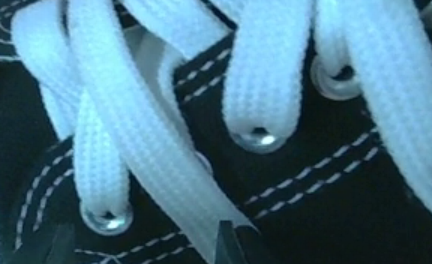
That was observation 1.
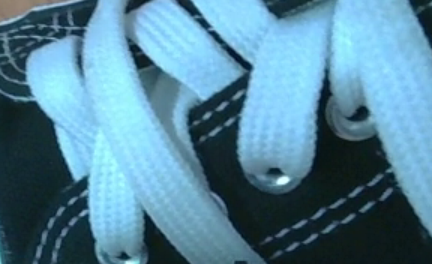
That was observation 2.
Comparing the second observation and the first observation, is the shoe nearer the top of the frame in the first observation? yes
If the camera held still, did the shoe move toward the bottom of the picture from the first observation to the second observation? yes
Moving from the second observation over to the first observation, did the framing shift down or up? down
